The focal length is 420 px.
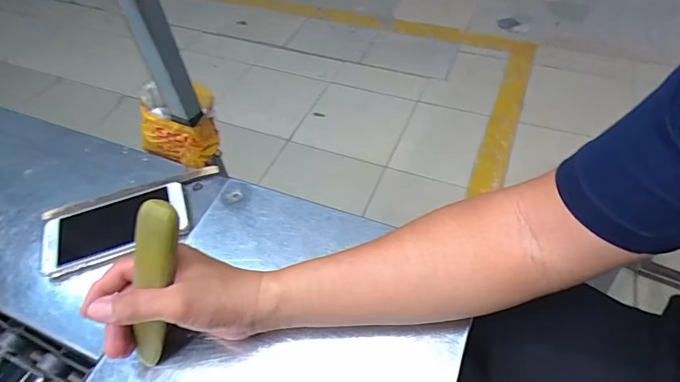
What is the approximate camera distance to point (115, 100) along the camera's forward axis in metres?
1.69

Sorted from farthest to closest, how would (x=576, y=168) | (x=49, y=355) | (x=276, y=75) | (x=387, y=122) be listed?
1. (x=276, y=75)
2. (x=387, y=122)
3. (x=49, y=355)
4. (x=576, y=168)

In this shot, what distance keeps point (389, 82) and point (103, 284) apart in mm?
1617

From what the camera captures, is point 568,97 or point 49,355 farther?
point 568,97

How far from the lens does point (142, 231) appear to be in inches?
12.45

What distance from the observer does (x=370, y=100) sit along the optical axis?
176.5 cm

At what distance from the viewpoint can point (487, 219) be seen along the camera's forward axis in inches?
13.26

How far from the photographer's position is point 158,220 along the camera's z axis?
12.26 inches

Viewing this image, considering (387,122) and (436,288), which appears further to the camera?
(387,122)

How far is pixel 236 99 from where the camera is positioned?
1928 mm

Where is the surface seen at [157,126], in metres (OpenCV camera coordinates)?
(-0.237, -0.084, 0.548)

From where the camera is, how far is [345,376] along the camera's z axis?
55.7 centimetres

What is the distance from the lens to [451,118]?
1729 millimetres

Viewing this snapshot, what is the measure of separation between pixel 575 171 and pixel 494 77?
1.74m

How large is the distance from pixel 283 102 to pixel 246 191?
1.38 meters

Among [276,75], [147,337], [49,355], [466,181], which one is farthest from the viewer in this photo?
[276,75]

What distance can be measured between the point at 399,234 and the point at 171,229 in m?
0.18

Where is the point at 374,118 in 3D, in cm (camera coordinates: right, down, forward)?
(13.8, -29.1, 169.5)

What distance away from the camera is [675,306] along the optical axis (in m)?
0.39

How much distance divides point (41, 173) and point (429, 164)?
119.8 centimetres

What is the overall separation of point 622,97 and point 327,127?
49.57 inches

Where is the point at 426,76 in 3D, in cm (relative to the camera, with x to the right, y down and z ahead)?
(37.3, -49.1, 181.9)

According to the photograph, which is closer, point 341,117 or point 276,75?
point 341,117
